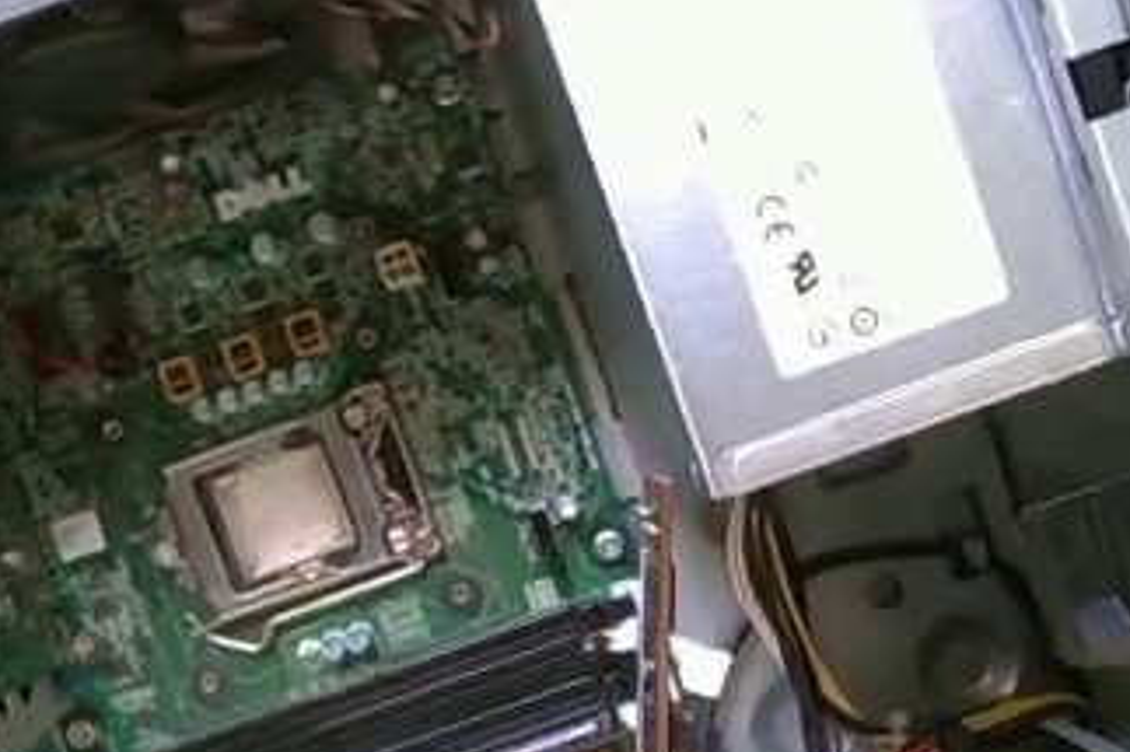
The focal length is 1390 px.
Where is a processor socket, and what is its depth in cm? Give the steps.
Position in the image: (306, 515)
Endpoints: (186, 570), (416, 475)
Span in the image = √((416 − 186)² + (570 − 475)²) = 249 px
True span ≈ 6.9 cm
Depth = focal length × true span / span in the image = 1390 × 6.9 / 249 = 38.5 cm
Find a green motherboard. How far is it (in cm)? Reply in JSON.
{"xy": [218, 431], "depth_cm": 38.2}
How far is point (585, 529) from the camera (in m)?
0.386
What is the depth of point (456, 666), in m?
0.383
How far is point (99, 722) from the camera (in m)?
0.389
